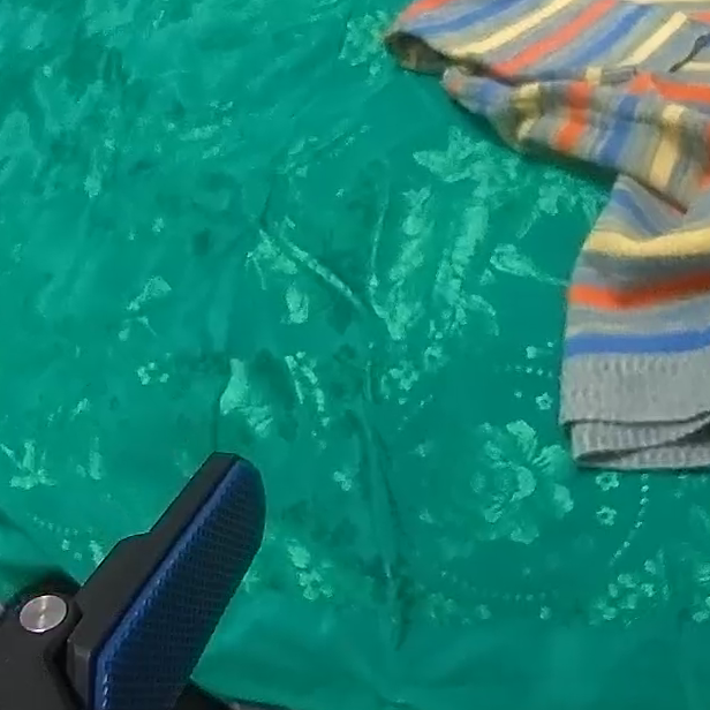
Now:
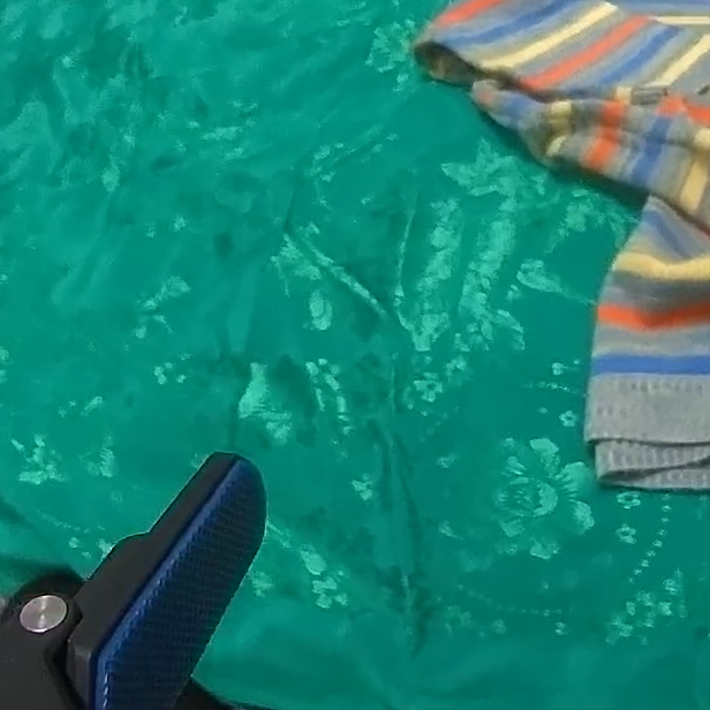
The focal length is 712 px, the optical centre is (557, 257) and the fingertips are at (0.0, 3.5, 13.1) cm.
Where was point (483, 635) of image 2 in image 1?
[467, 622]
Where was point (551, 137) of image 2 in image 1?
[520, 121]
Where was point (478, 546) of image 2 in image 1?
[459, 533]
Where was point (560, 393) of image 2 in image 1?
[535, 376]
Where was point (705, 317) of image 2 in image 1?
[677, 294]
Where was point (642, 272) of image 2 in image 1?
[612, 251]
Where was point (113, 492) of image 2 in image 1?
[103, 494]
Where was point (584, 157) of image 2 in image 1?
[554, 139]
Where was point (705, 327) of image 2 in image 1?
[677, 304]
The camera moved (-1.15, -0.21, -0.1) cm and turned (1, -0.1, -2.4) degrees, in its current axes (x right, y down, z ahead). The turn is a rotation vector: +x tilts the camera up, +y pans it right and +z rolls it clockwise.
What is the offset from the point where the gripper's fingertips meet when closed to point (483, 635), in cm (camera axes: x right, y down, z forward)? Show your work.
Same point in image 1: (467, 622)
Lens distortion: too large to triangulate
Depth by eye ~ 23.8 cm
Right of the camera ~ -2.8 cm
Down from the camera ~ 14.1 cm
From the fingertips = (right, down, depth) - fingertips = (-2.8, 14.1, 23.8) - (0.0, 3.5, 13.1) = (-2.8, 10.6, 10.7) cm
Between the fingers? no
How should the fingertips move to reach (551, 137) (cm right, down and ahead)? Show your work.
Same point in image 1: (520, 121)
Lens distortion: small
Without the rotation = (520, 121) rotated by (-1, 0.1, 2.4) degrees = (527, 132)
Disparity in x = 527 - 551 = -24 px
Pixels from centre = 527 - 557 = -30 px
Depth = (focal length * move right - pixels from centre * move ahead) / disparity = (712 * (-1.15) - (-30) * (-0.1)) / (-24) = (-818.8 - 3) / (-24) = -821.8 / (-24) = 34.2 cm
Right of the camera = (x - centre x) * depth / focal length = (551 - 557) * 34.2 / 712 = -0.3 cm
Down from the camera = (y - centre y) * depth / focal length = (137 - 257) * 34.2 / 712 = -5.8 cm
From the fingertips = (right, down, depth) - fingertips = (-0.3, -5.8, 34.2) - (0.0, 3.5, 13.1) = (-0.3, -9.3, 21.1) cm
Between the fingers? no
